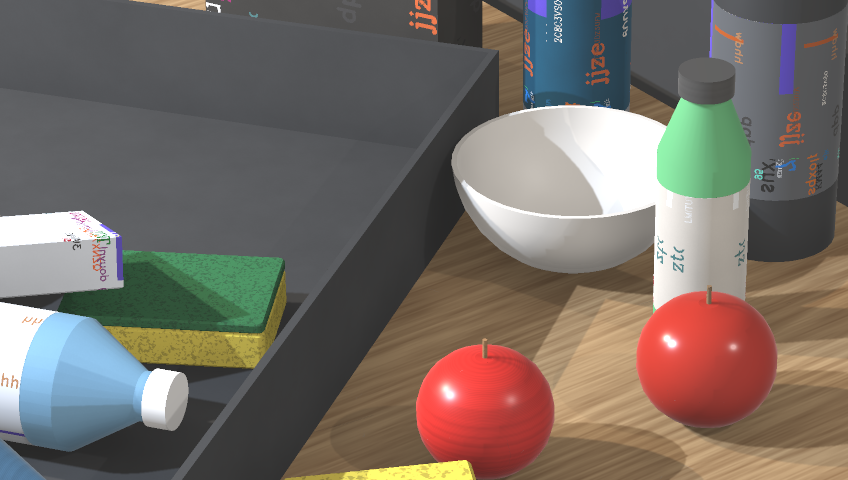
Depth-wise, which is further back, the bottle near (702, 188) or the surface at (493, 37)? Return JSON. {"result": "surface at (493, 37)"}
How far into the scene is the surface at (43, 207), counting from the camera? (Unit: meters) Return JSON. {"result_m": 1.79}
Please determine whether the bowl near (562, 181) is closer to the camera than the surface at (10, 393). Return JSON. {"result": false}
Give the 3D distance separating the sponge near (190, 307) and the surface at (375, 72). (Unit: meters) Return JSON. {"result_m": 0.27}
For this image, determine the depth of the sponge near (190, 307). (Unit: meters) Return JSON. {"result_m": 1.63}
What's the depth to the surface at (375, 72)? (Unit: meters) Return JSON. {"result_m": 1.83}
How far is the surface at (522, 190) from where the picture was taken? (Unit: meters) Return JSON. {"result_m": 1.77}
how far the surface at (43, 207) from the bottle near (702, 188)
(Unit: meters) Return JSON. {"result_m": 0.42}
